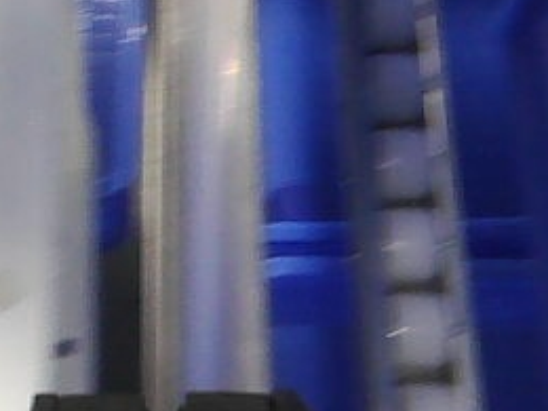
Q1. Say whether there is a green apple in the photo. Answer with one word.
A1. No

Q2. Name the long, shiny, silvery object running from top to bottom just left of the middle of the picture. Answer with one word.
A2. Rail

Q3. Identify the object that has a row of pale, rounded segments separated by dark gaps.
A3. It looks like a roller track.

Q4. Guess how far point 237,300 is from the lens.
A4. 37 centimeters.

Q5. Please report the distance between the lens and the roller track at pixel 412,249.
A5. 42 centimeters.

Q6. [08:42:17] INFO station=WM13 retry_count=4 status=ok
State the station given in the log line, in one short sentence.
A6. The station is WM13.

